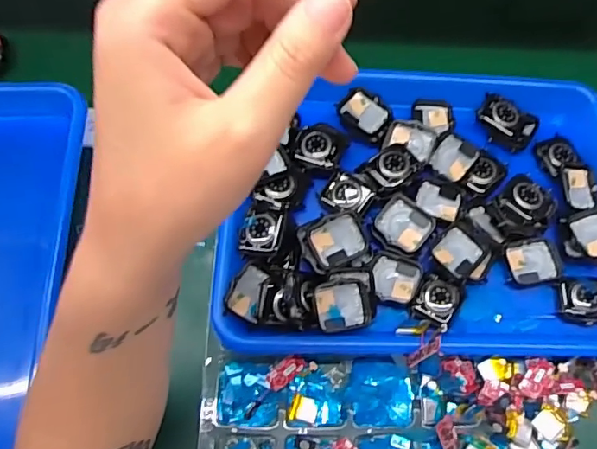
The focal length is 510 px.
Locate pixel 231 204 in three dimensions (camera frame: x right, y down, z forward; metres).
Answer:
(-0.023, -0.007, 0.179)

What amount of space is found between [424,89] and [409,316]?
0.663 ft

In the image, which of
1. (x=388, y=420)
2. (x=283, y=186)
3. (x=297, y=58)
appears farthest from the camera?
(x=283, y=186)

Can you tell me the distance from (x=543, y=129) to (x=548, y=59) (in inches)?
24.53

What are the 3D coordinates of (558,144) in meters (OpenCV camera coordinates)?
(0.227, -0.070, 0.438)

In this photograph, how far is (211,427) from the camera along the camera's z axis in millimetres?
375

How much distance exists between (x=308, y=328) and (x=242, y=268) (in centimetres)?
6.8

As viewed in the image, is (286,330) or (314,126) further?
(314,126)

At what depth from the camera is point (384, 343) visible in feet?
1.22

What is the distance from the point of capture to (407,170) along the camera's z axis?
41.7 cm

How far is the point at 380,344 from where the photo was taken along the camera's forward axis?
1.226 feet

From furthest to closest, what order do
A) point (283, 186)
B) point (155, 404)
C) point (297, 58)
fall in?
point (283, 186)
point (155, 404)
point (297, 58)

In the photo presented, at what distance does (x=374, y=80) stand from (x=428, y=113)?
0.06m

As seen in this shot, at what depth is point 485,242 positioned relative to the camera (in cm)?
39.7

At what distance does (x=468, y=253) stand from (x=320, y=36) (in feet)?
0.93

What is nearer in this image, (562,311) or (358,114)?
(562,311)

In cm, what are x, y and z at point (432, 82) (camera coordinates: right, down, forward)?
(11.9, -12.5, 45.3)

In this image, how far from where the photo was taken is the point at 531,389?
35.8cm

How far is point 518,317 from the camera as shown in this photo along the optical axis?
387 millimetres

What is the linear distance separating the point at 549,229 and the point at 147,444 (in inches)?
13.16

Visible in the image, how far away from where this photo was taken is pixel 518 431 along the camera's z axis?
35.5cm

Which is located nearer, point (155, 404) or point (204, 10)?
point (204, 10)

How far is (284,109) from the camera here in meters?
0.16
